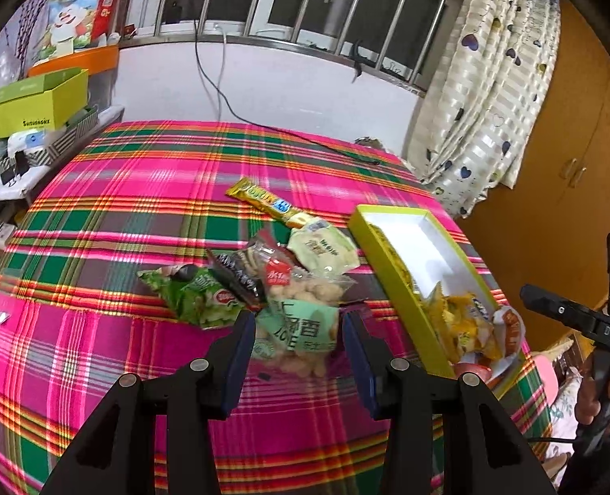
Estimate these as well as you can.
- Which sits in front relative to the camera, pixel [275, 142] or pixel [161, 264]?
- pixel [161, 264]
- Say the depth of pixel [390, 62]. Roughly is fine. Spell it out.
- sixty-five centimetres
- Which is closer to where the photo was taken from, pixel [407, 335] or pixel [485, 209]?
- pixel [407, 335]
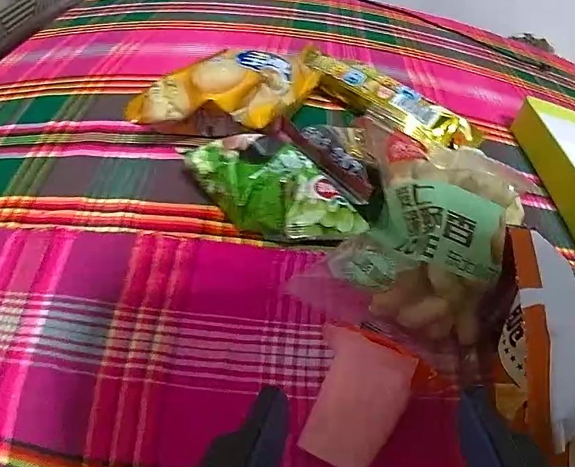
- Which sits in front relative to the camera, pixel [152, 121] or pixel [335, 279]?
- pixel [335, 279]
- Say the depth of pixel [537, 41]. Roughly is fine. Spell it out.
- sixty-six centimetres
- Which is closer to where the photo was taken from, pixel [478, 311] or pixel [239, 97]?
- pixel [478, 311]
